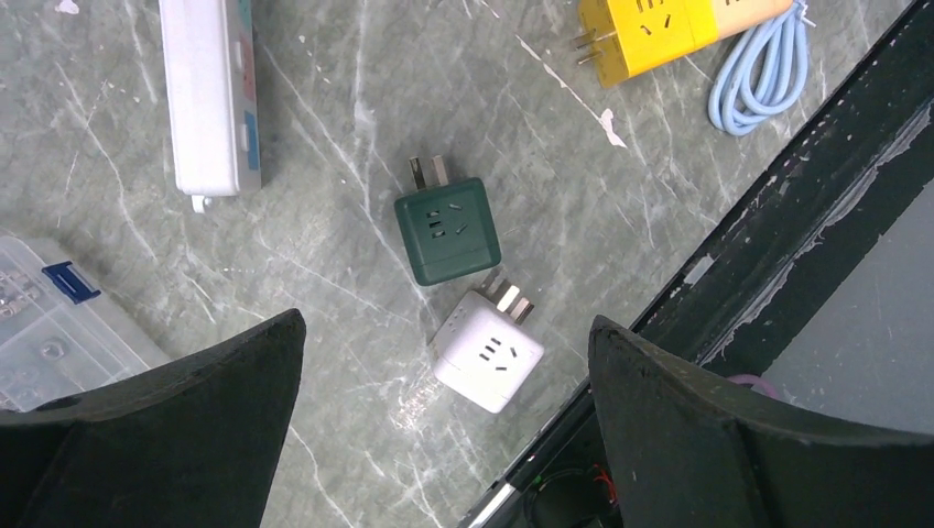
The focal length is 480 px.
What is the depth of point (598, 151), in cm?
35.6
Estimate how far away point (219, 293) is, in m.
0.330
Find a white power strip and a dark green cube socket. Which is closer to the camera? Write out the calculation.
White power strip: at (205, 24), depth ~ 23.2 cm
Dark green cube socket: at (442, 215), depth ~ 28.8 cm
Depths: 23.2 < 28.8
Answer: white power strip
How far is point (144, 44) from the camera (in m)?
0.296
